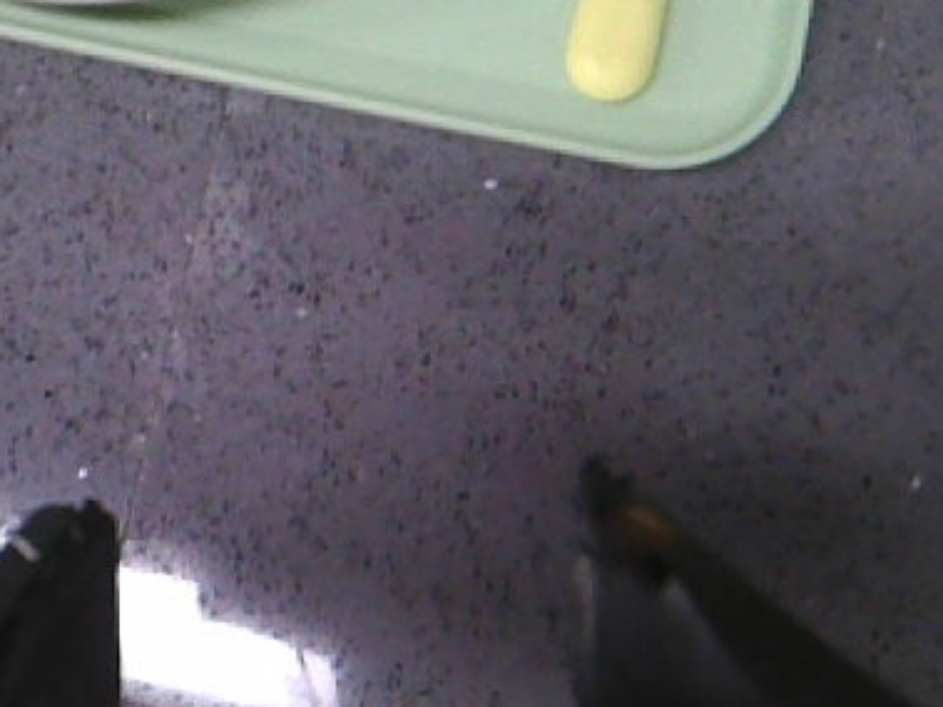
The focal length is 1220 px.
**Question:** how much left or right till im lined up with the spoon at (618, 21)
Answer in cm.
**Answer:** 7.2 right

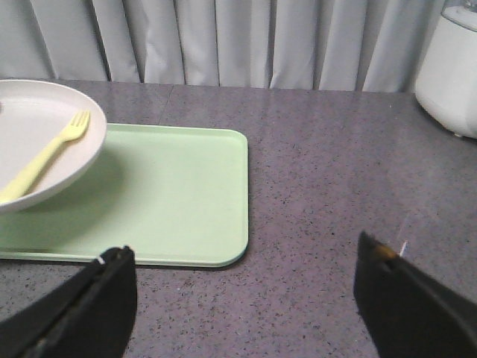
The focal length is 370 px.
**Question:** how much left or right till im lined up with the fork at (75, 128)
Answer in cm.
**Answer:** 20.0 left

